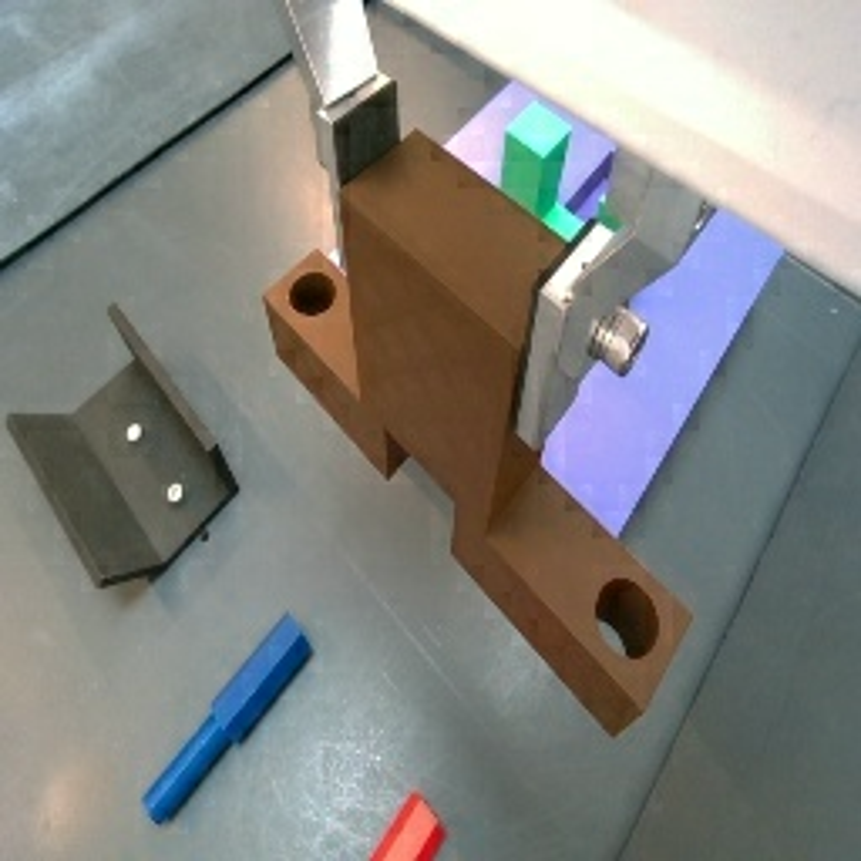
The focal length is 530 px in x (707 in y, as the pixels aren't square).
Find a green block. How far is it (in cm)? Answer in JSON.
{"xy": [536, 139], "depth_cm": 32.3}
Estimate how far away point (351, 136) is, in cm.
13.7
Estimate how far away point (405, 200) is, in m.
0.137
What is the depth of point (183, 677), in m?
0.303
